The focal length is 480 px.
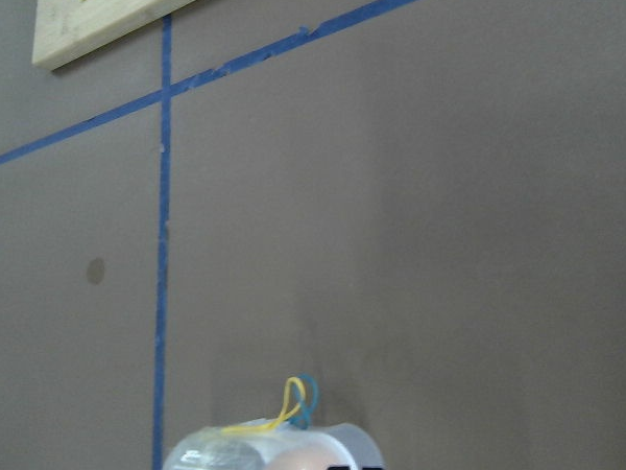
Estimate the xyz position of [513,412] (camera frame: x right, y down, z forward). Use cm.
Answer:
(9.4, 8.3, 22.5)

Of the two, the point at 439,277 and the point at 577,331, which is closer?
the point at 577,331

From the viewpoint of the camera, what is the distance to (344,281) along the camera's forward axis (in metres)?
0.278

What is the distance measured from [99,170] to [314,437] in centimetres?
29.3

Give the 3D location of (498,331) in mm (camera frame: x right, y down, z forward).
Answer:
(90, 47, 233)

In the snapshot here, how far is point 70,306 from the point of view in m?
0.405

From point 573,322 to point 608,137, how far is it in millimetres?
86

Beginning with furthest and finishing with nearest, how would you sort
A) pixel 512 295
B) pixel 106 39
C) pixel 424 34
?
1. pixel 106 39
2. pixel 424 34
3. pixel 512 295

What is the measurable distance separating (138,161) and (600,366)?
0.337 meters

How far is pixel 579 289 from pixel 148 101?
1.087ft

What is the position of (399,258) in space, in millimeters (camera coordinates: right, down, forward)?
(47, 13, 263)

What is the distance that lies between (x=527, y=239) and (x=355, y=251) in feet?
0.299

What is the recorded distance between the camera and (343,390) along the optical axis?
26.9 centimetres

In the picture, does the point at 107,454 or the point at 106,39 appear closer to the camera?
the point at 107,454

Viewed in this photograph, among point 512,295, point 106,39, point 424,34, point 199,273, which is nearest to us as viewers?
point 512,295

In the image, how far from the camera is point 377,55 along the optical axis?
0.286 meters

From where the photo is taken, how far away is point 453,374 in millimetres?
241

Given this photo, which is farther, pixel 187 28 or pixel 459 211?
pixel 187 28

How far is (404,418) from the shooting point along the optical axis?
25.0 cm

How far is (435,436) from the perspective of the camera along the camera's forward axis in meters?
0.241

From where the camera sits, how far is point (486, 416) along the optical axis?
9.09 inches

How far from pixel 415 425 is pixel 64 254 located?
1.077 feet

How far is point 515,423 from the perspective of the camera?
224mm
